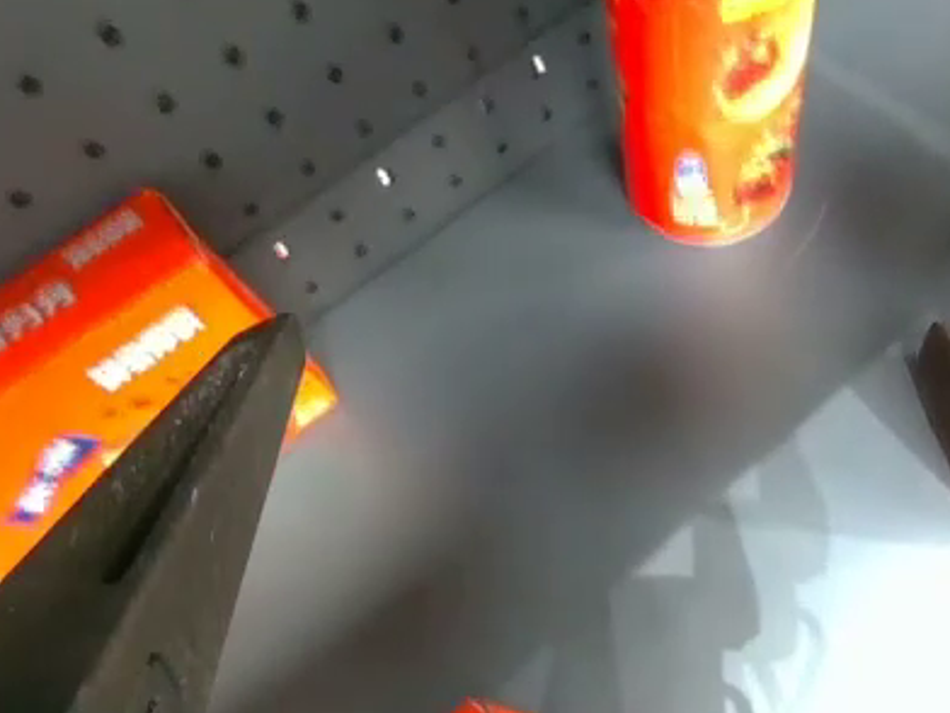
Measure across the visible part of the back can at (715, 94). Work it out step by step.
Real span ≈ 5.7 cm
Edges: (621, 94), (800, 94)
Span in the image = 800 - 621 = 179 px
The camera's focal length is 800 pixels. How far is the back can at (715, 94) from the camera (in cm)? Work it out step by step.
Depth = focal length * real span / span in the image = 800 * 5.7 / 179 = 25.5 cm
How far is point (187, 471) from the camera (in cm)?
9.0
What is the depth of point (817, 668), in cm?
23.4
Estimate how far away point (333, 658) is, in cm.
25.6
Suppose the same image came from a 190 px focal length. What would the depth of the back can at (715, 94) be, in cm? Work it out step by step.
Depth = focal length * real span / span in the image = 190 * 5.7 / 179 = 6.1 cm
